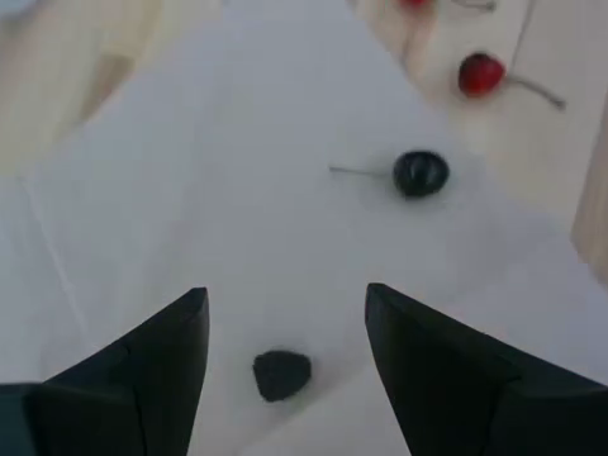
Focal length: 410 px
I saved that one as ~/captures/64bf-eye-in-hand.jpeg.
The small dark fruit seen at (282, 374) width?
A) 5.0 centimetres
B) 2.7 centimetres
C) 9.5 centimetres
B
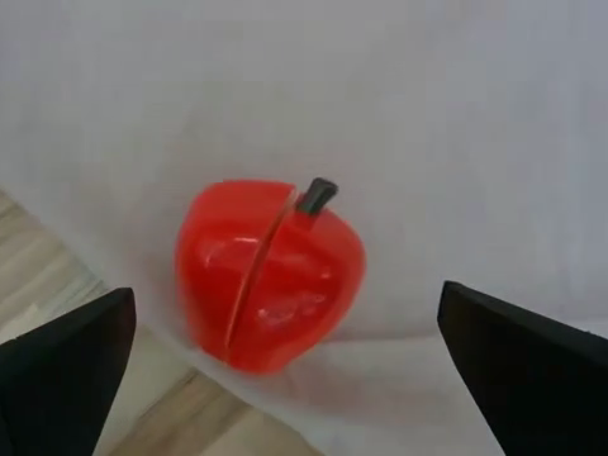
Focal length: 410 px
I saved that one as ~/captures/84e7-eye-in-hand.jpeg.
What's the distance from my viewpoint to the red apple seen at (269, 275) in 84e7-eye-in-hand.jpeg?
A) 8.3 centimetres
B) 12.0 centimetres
B
